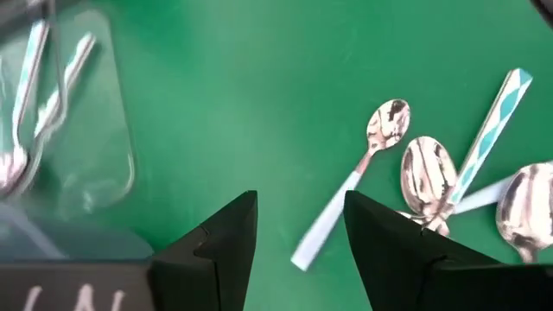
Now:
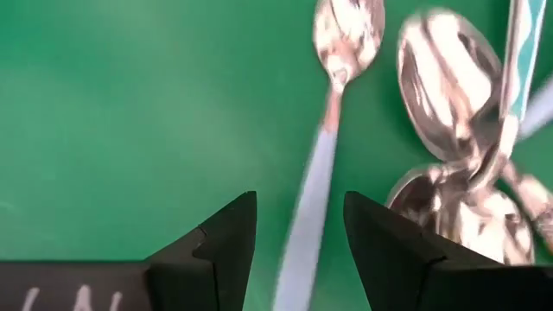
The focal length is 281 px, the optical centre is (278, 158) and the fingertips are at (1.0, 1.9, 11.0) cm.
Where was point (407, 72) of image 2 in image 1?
[406, 160]
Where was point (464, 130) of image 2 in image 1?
[427, 199]
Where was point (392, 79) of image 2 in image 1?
[400, 160]
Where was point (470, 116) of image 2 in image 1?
[432, 193]
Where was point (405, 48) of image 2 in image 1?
[408, 149]
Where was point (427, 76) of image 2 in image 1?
[417, 166]
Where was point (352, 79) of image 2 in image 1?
[379, 150]
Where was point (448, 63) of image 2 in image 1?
[426, 165]
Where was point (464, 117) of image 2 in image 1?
[429, 193]
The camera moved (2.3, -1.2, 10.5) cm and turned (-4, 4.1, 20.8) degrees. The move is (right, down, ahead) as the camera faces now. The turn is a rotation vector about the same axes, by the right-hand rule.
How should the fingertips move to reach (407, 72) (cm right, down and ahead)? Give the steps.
In image 1: (406, 160)
Lens distortion: small
Corrected for the turn = (406, 160) rotated by (4, -4.1, -20.8) degrees = (373, 100)
Disparity in x = 373 - 407 = -34 px
Pixels from centre = 373 - 278 = 95 px
Depth = (focal length · move right - pixels from centre · move ahead) / disparity = (281 · 2.3 - 95 · 10.5) / (-34) = (646.3 - 997.5) / (-34) = -351.2 / (-34) = 10.3 cm
Right of the camera = (x - centre x) · depth / focal length = (407 - 278) · 10.3 / 281 = 4.7 cm
Down from the camera = (y - centre y) · depth / focal length = (72 - 158) · 10.3 / 281 = -3.2 cm
From the fingertips = (right, down, depth) - fingertips = (4.7, -3.2, 10.3) - (1.0, 1.9, 11.0) = (3.7, -5.1, -0.7) cm
Between the fingers? no
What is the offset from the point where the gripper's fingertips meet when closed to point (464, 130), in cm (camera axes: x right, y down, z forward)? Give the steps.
In image 1: (427, 199)
Lens distortion: small
Corrected for the turn = (427, 199) rotated by (4, -4.1, -20.8) degrees = (404, 129)
Disparity in x = 404 - 464 = -60 px
Pixels from centre = 404 - 278 = 126 px
Depth = (focal length · move right - pixels from centre · move ahead) / disparity = (281 · 2.3 - 126 · 10.5) / (-60) = (646.3 - 1323) / (-60) = -676.7 / (-60) = 11.3 cm
Right of the camera = (x - centre x) · depth / focal length = (464 - 278) · 11.3 / 281 = 7.5 cm
Down from the camera = (y - centre y) · depth / focal length = (130 - 158) · 11.3 / 281 = -1.1 cm
From the fingertips = (right, down, depth) - fingertips = (7.5, -1.1, 11.3) - (1.0, 1.9, 11.0) = (6.5, -3.0, 0.3) cm
Between the fingers? no
